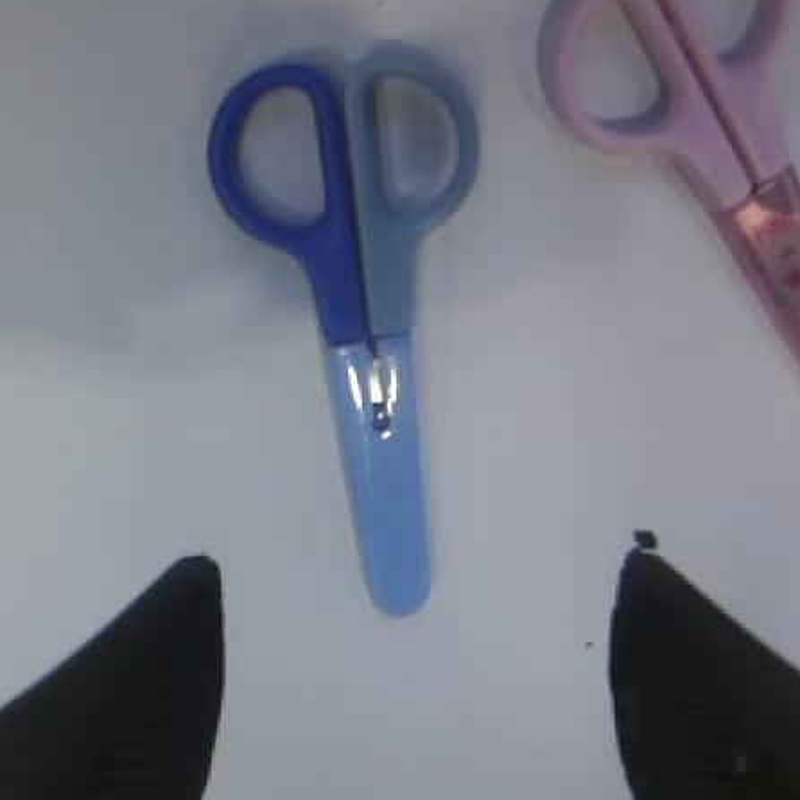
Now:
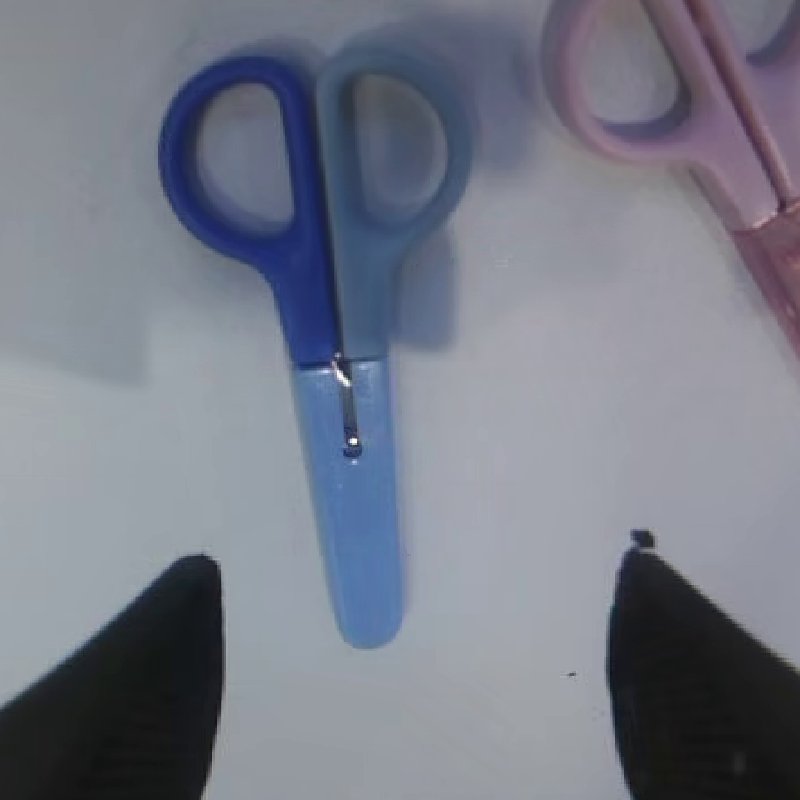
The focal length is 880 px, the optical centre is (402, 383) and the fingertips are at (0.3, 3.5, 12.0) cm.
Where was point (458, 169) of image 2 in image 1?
[468, 161]
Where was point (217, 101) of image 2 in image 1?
[259, 104]
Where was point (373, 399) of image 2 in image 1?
[399, 374]
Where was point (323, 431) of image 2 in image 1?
[354, 406]
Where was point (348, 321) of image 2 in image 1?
[375, 302]
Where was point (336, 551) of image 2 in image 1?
[367, 522]
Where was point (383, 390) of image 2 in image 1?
[407, 367]
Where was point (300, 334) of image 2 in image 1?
[332, 314]
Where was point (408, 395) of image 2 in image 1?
[427, 375]
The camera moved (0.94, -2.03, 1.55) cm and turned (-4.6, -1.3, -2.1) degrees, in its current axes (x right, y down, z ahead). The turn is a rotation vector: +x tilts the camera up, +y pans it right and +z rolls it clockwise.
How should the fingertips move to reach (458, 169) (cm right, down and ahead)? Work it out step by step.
In image 1: (468, 161)
Lens distortion: small
Corrected for the turn = (468, 161) rotated by (4.6, 1.3, 2.1) degrees = (500, 87)
Shift in y = 87 − 169 = -82 px
Pixels from centre = 87 − 383 = -296 px
Depth = (focal length × move down − pixels from centre × move ahead) / shift = (880 × (-2.03) − (-296) × 1.55) / (-82) = (-1786.4 − (-458.8)) / (-82) = -1327.6 / (-82) = 16.2 cm
Right of the camera = (x − centre x) × depth / focal length = (458 − 402) × 16.2 / 880 = 1.0 cm
Down from the camera = (y − centre y) × depth / focal length = (169 − 383) × 16.2 / 880 = -3.9 cm
From the fingertips = (right, down, depth) − fingertips = (1.0, -3.9, 16.2) − (0.3, 3.5, 12.0) = (0.7, -7.4, 4.2) cm
Would closing now pinch that exact spot? no
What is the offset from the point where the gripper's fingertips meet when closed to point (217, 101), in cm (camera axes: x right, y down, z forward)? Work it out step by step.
In image 1: (259, 104)
Lens distortion: small
Corrected for the turn = (259, 104) rotated by (4.6, 1.3, 2.1) degrees = (287, 20)
Shift in y = 20 − 101 = -81 px
Pixels from centre = 20 − 383 = -363 px
Depth = (focal length × move down − pixels from centre × move ahead) / shift = (880 × (-2.03) − (-363) × 1.55) / (-81) = (-1786.4 − (-562.65)) / (-81) = -1223.75 / (-81) = 15.1 cm
Right of the camera = (x − centre x) × depth / focal length = (217 − 402) × 15.1 / 880 = -3.2 cm
Down from the camera = (y − centre y) × depth / focal length = (101 − 383) × 15.1 / 880 = -4.8 cm
From the fingertips = (right, down, depth) − fingertips = (-3.2, -4.8, 15.1) − (0.3, 3.5, 12.0) = (-3.5, -8.3, 3.1) cm
Would closing now pinch that exact spot? no
